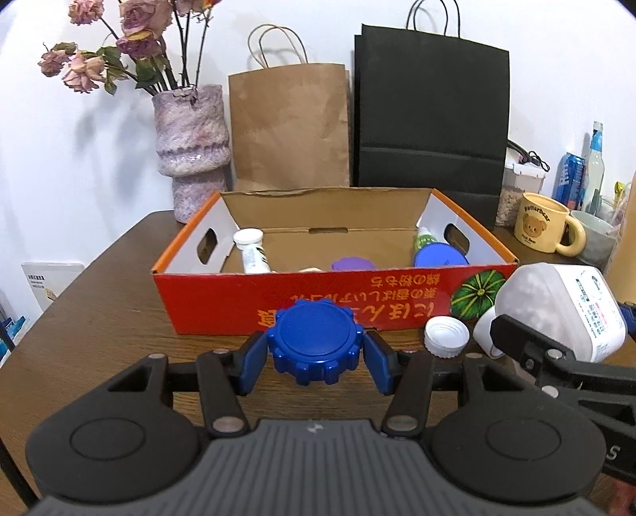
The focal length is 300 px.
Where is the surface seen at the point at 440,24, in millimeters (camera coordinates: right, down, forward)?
(238, -463, 389)

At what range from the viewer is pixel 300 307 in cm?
17.0

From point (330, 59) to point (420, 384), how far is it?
1.814 feet

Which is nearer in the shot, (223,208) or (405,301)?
(405,301)

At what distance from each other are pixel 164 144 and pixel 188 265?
26.7 cm

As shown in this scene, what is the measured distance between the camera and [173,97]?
0.372m

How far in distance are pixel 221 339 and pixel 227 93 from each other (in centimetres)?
45.9

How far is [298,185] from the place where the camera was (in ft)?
1.625

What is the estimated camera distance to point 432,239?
36.0 centimetres

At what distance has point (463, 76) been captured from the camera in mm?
354

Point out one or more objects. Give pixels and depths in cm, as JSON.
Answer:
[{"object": "white cap", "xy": [446, 337], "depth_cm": 23.5}, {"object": "black bag", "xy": [431, 115], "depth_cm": 39.4}, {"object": "blue ridged lid", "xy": [314, 341], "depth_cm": 15.0}, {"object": "white tube", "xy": [251, 248], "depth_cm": 34.9}, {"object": "red cardboard box", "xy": [239, 302], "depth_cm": 24.0}, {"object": "brown paper bag", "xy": [290, 127], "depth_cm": 45.7}]

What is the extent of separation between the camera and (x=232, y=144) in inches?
19.53

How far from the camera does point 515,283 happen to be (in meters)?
0.132

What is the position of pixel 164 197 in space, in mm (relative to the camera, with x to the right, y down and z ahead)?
(-345, -155, 599)

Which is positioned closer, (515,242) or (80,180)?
(515,242)

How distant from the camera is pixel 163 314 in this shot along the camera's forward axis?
29.1 centimetres

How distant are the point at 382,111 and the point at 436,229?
0.639 feet

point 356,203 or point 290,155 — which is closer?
point 356,203
